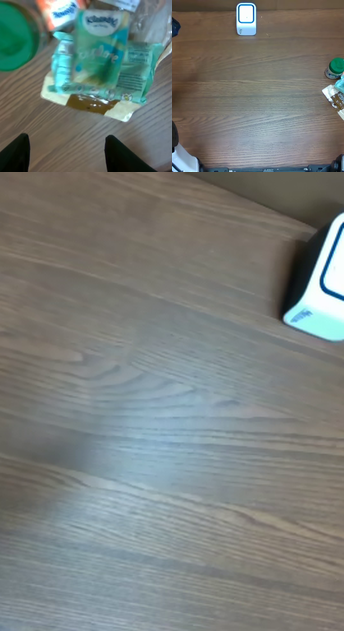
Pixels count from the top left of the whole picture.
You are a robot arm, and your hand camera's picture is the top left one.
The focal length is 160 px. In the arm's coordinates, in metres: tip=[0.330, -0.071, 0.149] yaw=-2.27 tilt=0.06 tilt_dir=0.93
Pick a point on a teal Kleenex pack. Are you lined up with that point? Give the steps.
Teal Kleenex pack: at (99, 48)
Where the gripper would land: (76, 85)
Gap right in the picture ≈ 0.021 m
Gap up in the picture ≈ 0.042 m
Picture right, in the arm's axes = (cos(yaw), sin(yaw)) = (cos(-2.27), sin(-2.27)) = (-0.644, -0.765)
Picture up, in the arm's axes = (-sin(yaw), cos(yaw)) = (0.765, -0.644)
Move = gap right × picture right + gap up × picture up = 0.021 × (-0.644, -0.765) + 0.042 × (0.765, -0.644) = (0.019, -0.043) m
Target = tip + move = (0.330, -0.071) + (0.019, -0.043) = (0.349, -0.114) m
Distance to move = √(0.019² + (-0.043)²) = 0.047 m
Lined up (within 0.02 m)? 0.047 ≥ 0.02, so no
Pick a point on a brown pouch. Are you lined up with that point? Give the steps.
Brown pouch: at (86, 103)
Where the gripper would land: (76, 85)
Gap right in the picture ≈ 0.016 m
Gap up in the picture ≈ -0.060 m
Picture right, in the arm's axes = (cos(yaw), sin(yaw)) = (cos(-2.27), sin(-2.27)) = (-0.644, -0.765)
Picture up, in the arm's axes = (-sin(yaw), cos(yaw)) = (0.765, -0.644)
Move = gap right × picture right + gap up × picture up = 0.016 × (-0.644, -0.765) + (-0.060) × (0.765, -0.644) = (-0.056, 0.026) m
Target = tip + move = (0.330, -0.071) + (-0.056, 0.026) = (0.274, -0.045) m
Distance to move = √((-0.056)² + 0.026²) = 0.062 m
Lined up (within 0.02 m)? 0.062 ≥ 0.02, so no
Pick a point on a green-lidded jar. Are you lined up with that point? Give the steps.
Green-lidded jar: at (2, 35)
Where the gripper would land: (76, 85)
Gap right in the picture ≈ -0.071 m
Gap up in the picture ≈ 0.053 m
Picture right, in the arm's axes = (cos(yaw), sin(yaw)) = (cos(-2.27), sin(-2.27)) = (-0.644, -0.765)
Picture up, in the arm's axes = (-sin(yaw), cos(yaw)) = (0.765, -0.644)
Move = gap right × picture right + gap up × picture up = -0.071 × (-0.644, -0.765) + 0.053 × (0.765, -0.644) = (0.086, 0.020) m
Target = tip + move = (0.330, -0.071) + (0.086, 0.020) = (0.416, -0.051) m
Distance to move = √(0.086² + 0.020²) = 0.088 m
Lined up (within 0.02 m)? 0.088 ≥ 0.02, so no
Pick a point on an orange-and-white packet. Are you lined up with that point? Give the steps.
Orange-and-white packet: at (60, 9)
Where the gripper would land: (76, 85)
Gap right in the picture ≈ -0.021 m
Gap up in the picture ≈ 0.076 m
Picture right, in the arm's axes = (cos(yaw), sin(yaw)) = (cos(-2.27), sin(-2.27)) = (-0.644, -0.765)
Picture up, in the arm's axes = (-sin(yaw), cos(yaw)) = (0.765, -0.644)
Move = gap right × picture right + gap up × picture up = -0.021 × (-0.644, -0.765) + 0.076 × (0.765, -0.644) = (0.072, -0.033) m
Target = tip + move = (0.330, -0.071) + (0.072, -0.033) = (0.402, -0.104) m
Distance to move = √(0.072² + (-0.033)²) = 0.079 m
Lined up (within 0.02 m)? 0.079 ≥ 0.02, so no
